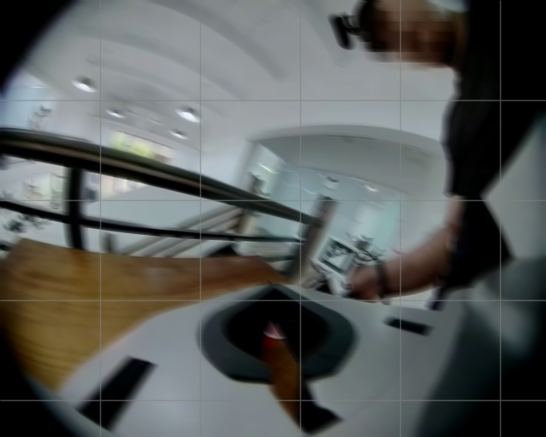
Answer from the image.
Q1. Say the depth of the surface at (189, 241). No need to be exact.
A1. About 1.9 m from the camera.

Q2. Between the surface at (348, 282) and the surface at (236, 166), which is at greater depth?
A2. The surface at (236, 166) is the more distant one.

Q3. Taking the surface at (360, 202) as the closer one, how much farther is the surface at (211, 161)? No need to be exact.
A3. By about 1.6 m.

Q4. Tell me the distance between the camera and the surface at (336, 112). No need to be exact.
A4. The camera is 1.2 m from the surface at (336, 112).

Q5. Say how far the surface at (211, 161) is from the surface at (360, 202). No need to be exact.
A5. approx 4.9 m

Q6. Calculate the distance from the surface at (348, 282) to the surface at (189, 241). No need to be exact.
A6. I'd say 2.3 m.

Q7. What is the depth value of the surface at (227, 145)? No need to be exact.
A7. I'd estimate 3.6 m.

